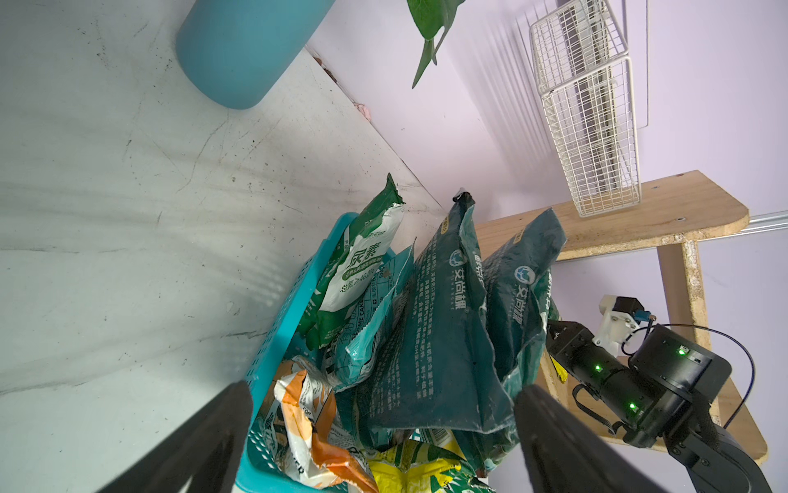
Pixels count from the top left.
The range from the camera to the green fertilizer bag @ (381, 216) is 245 millimetres.
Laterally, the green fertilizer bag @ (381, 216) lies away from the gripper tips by 5 millimetres to the left.
